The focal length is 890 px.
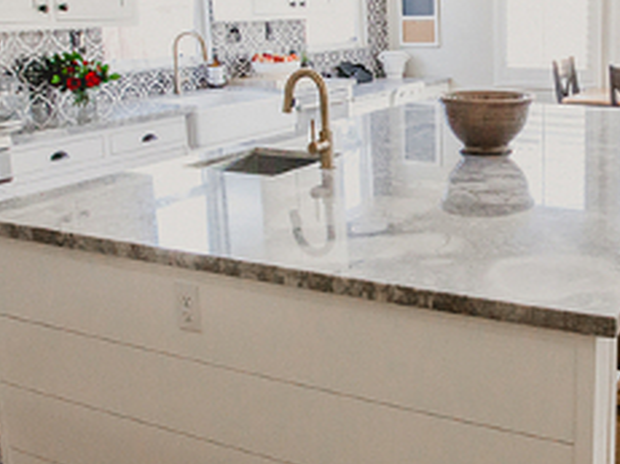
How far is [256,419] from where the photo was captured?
2035mm

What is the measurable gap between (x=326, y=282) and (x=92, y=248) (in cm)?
65

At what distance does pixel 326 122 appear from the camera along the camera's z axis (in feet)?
8.89

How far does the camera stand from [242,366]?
2022 mm

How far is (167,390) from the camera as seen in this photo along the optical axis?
219 centimetres

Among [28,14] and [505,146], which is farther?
[28,14]

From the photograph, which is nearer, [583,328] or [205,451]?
[583,328]

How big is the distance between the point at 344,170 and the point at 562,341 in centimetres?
131

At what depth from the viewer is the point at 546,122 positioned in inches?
141

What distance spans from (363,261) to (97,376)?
881mm

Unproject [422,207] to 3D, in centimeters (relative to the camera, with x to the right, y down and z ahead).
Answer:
(28, -6, 219)

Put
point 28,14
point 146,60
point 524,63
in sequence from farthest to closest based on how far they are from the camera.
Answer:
point 524,63 → point 146,60 → point 28,14

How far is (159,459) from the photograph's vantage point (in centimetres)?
228

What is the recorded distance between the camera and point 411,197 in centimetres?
231

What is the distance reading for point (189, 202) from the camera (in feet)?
7.85

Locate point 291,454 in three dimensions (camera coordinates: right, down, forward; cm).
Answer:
(-3, 49, 199)

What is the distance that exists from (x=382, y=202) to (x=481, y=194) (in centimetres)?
27

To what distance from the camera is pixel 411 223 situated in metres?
2.05

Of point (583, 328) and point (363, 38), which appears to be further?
point (363, 38)

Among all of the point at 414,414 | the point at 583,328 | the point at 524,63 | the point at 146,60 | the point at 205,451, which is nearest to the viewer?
the point at 583,328

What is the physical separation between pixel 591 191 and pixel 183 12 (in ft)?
13.1

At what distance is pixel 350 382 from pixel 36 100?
3464 mm

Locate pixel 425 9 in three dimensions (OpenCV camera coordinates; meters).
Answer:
(0.98, -1.86, 7.38)
